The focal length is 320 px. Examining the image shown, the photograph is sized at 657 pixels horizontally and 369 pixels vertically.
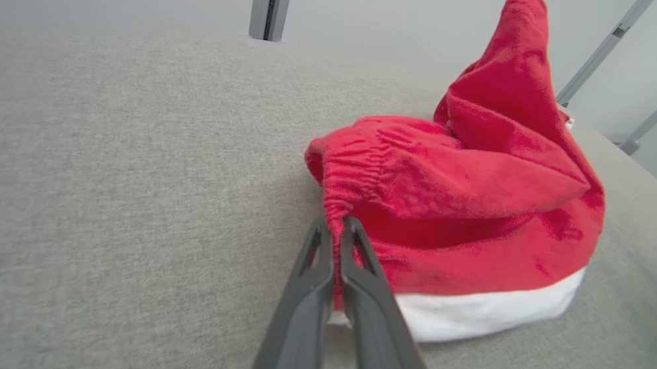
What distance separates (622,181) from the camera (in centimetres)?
37.5

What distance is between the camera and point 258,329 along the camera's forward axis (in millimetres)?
127

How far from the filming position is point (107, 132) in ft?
0.576

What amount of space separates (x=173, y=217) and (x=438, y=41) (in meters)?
0.804

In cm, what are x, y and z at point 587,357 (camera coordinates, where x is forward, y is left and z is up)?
(17.0, -15.0, -10.0)

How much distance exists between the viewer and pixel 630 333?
0.195 meters

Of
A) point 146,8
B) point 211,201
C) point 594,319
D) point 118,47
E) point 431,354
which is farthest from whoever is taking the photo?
point 146,8

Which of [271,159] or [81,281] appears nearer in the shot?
[81,281]

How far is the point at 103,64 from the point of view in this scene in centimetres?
22.5

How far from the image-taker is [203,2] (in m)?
0.586

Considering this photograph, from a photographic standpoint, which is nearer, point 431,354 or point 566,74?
point 431,354

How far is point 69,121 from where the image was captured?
0.572 feet

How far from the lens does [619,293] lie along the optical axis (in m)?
0.217

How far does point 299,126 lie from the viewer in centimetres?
23.1

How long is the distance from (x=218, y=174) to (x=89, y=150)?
0.204ft

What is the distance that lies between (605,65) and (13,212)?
54.61 inches

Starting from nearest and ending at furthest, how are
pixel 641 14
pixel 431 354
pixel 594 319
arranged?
pixel 431 354 → pixel 594 319 → pixel 641 14

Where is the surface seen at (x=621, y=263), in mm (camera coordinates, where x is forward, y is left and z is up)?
(243, -240, -65)

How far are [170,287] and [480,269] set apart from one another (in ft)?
0.432

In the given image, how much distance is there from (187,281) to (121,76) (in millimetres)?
160

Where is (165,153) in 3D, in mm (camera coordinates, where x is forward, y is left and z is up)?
(177, 86, 16)

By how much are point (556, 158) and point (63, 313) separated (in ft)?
0.739

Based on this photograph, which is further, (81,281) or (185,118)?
(185,118)
